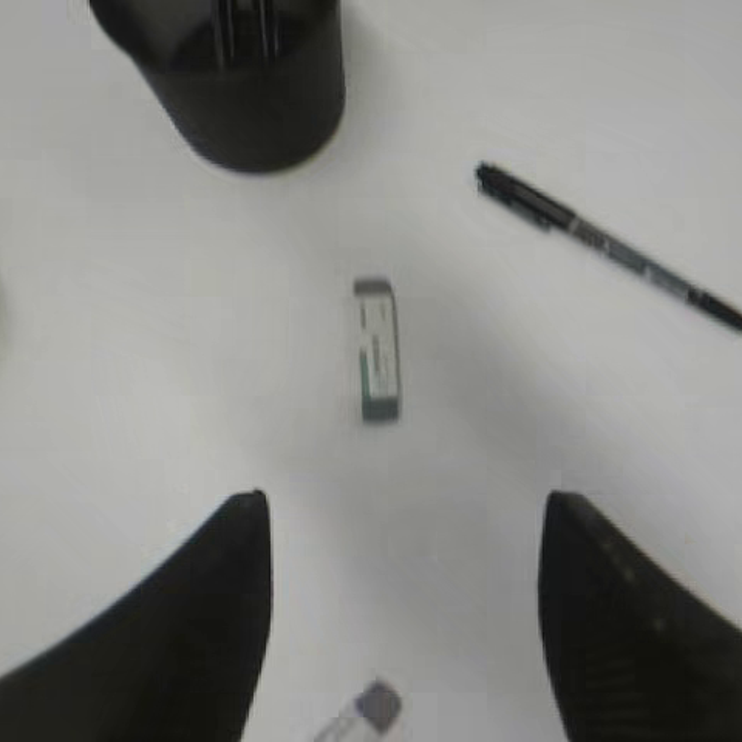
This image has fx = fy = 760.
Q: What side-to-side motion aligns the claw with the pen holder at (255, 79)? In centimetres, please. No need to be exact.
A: Left: 6 centimetres.
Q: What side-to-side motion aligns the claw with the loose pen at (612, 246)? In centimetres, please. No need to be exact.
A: Right: 9 centimetres.
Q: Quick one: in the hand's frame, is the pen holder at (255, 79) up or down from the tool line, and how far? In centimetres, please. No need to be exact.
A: Up: 7 centimetres.
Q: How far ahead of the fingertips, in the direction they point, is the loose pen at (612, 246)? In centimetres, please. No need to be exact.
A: 23 centimetres.
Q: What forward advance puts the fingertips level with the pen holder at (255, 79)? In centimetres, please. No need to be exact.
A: 21 centimetres.
